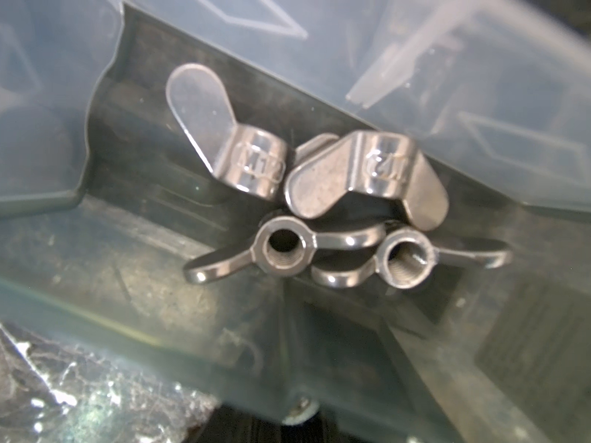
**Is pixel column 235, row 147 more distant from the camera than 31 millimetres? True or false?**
True.

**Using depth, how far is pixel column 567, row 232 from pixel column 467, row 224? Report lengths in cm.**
About 2.5 centimetres.

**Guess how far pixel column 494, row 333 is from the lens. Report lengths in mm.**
About 85 millimetres.

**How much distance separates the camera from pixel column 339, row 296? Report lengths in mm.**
About 95 millimetres.

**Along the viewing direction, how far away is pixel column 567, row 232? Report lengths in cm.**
About 7.5 centimetres.

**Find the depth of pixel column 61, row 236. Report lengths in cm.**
About 8.7 centimetres.

